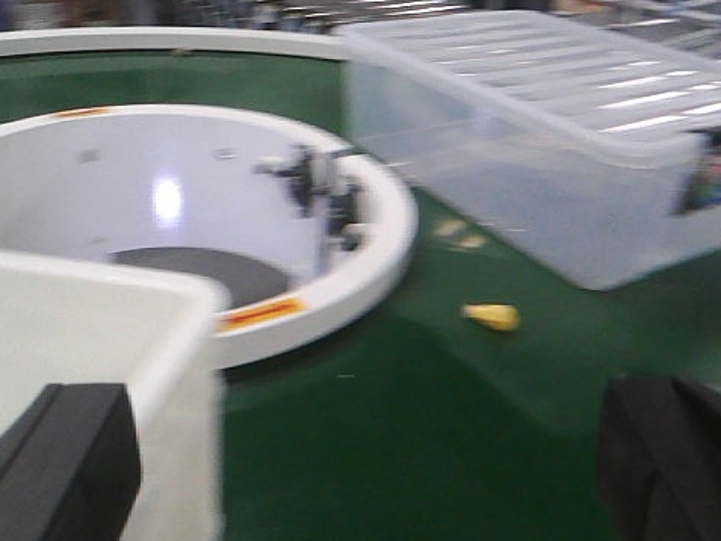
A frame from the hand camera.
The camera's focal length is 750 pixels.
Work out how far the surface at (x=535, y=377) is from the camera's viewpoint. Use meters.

approximately 0.67 m

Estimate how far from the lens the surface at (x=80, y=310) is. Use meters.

approximately 0.37 m

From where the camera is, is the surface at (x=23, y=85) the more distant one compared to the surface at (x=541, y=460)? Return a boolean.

true

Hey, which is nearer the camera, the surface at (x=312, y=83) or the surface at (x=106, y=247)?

the surface at (x=106, y=247)

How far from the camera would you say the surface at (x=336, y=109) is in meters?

approximately 1.31 m

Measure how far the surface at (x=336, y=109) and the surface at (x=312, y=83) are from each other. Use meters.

approximately 0.16 m

